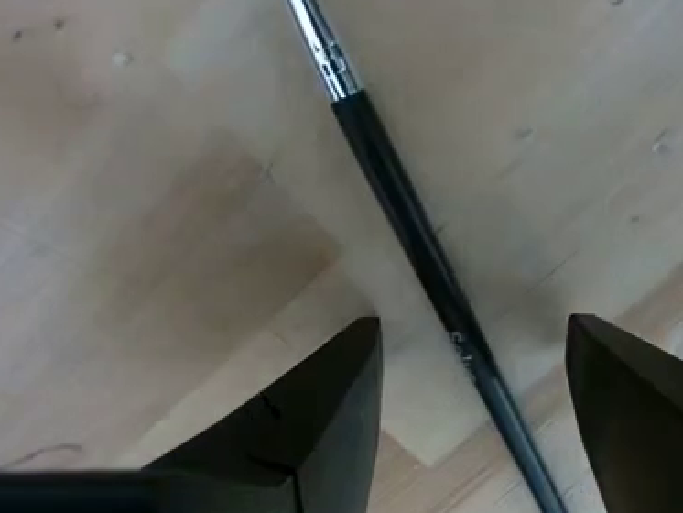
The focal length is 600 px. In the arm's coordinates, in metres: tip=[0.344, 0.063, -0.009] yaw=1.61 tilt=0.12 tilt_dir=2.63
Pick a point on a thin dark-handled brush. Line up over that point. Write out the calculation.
Thin dark-handled brush: pixel (405, 222)
Spot straight below the gripper: (485, 340)
Gap right in the image ~ -0.015 m
Gap up in the image ~ 0.024 m
Image right, in the arm's axes = (cos(yaw), sin(yaw)) = (cos(1.61), sin(1.61)) = (-0.039, 0.999)
Image up, in the arm's axes = (-sin(yaw), cos(yaw)) = (-0.999, -0.039)
Move = gap right * image right + gap up * image up = -0.015 * (-0.039, 0.999) + 0.024 * (-0.999, -0.039) = (-0.023, -0.016) m
New position = tip + move = (0.344, 0.063) + (-0.023, -0.016) = (0.321, 0.047) m
Length of the move = sqrt((-0.023)**2 + (-0.016)**2) = 0.028 m
Lined up before the move (within 0.02 m)? 0.028 >= 0.02, so no
